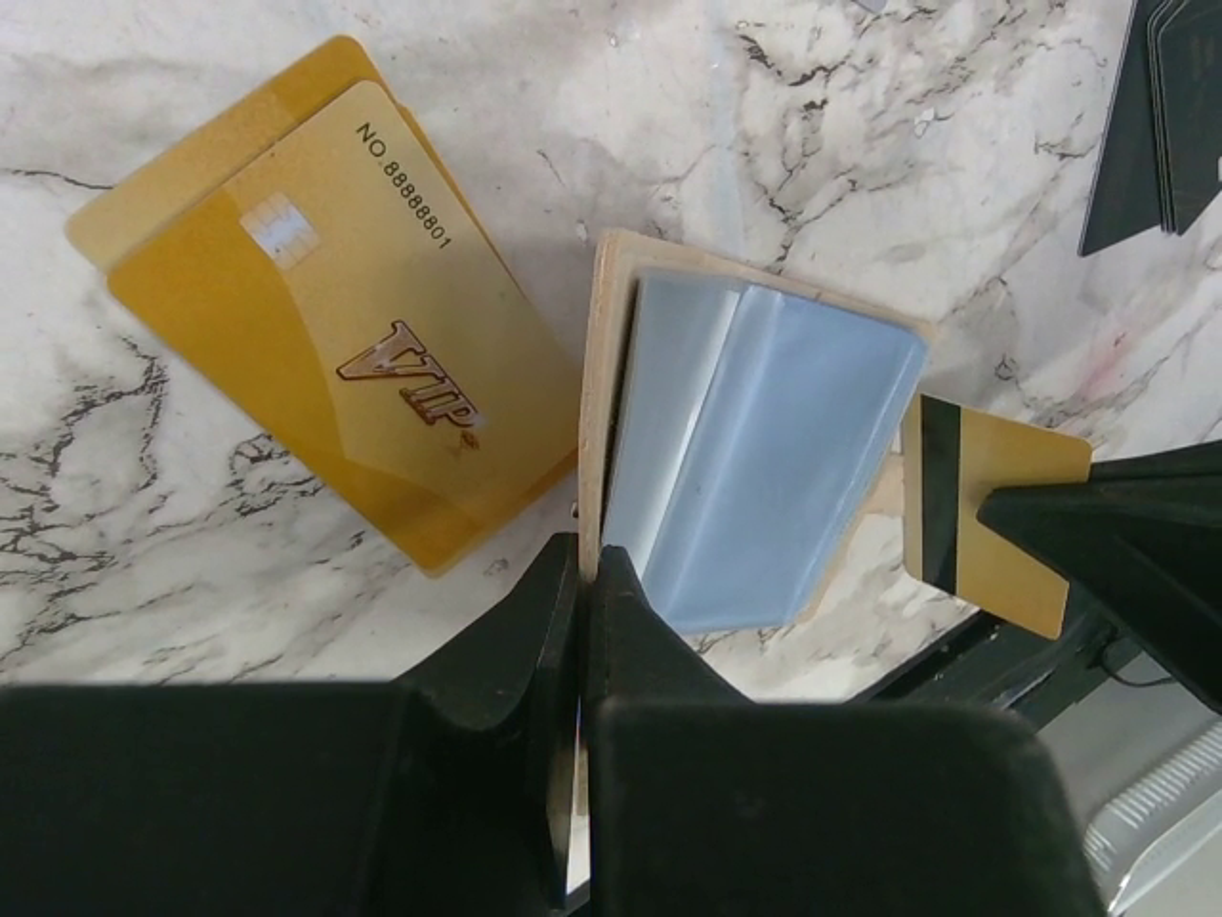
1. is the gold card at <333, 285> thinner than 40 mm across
nope
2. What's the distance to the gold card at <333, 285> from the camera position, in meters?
approx. 0.132 m
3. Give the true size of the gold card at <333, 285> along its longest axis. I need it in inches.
approx. 3.5 in
